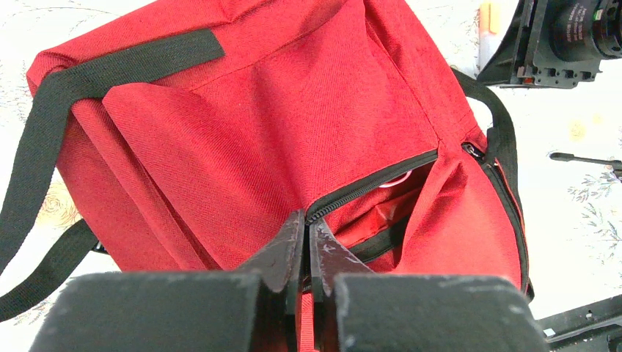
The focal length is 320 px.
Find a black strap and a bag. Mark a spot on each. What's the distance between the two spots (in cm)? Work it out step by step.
Black strap: at (152, 60), depth ≈ 24.0 cm
Bag: at (229, 113), depth ≈ 24.8 cm
Offset in the image plane ≈ 7.1 cm
Depth offset = 24.8 − 24.0 = 0.8 cm
Straight-line distance = √(offset in the image plane² + depth offset²) = √(7.1² + 0.8²) = 7.1 cm
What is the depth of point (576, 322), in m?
0.41
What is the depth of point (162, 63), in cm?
24.4
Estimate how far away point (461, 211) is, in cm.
26.7
